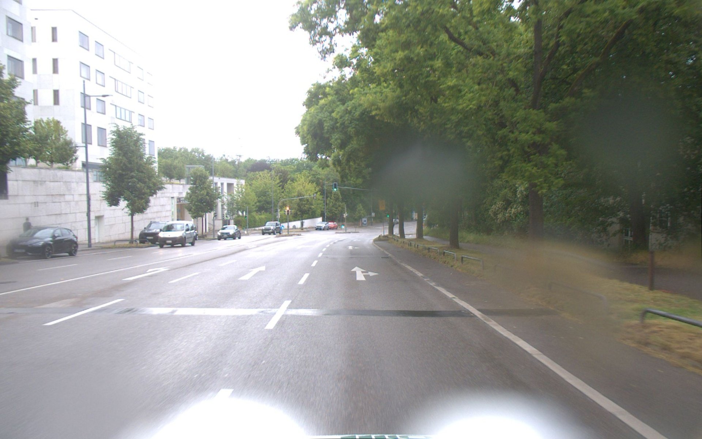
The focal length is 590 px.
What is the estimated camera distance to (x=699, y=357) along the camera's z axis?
6.16 metres

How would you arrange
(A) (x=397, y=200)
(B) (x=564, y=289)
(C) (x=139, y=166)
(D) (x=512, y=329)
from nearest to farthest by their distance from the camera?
(D) (x=512, y=329) → (B) (x=564, y=289) → (C) (x=139, y=166) → (A) (x=397, y=200)

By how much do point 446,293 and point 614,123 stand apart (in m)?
8.26

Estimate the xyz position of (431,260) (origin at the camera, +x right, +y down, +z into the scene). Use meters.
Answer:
(3.13, 1.77, 24.59)

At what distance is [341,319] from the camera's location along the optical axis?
31.9 ft

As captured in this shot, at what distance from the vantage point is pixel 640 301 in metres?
10.6

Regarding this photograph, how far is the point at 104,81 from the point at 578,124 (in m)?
62.2

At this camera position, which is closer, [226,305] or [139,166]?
[226,305]

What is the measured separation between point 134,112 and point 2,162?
54221 millimetres

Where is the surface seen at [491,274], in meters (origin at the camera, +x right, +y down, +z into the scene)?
(3.55, 1.49, 15.61)

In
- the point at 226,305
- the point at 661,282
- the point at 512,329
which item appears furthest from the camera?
the point at 661,282

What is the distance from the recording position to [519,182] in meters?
15.4

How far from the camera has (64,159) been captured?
47.3 m

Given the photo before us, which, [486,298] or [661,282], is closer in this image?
[486,298]

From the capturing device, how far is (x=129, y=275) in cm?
1852

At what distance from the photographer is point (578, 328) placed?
8858mm

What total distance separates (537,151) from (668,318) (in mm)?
7482

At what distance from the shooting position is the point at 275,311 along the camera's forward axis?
1052 centimetres

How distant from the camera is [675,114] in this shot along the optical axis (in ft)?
50.3

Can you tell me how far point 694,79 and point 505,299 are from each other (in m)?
8.68

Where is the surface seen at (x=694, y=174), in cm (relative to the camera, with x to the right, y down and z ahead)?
(990, -115, 1731)

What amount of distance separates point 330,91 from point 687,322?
19.6 m
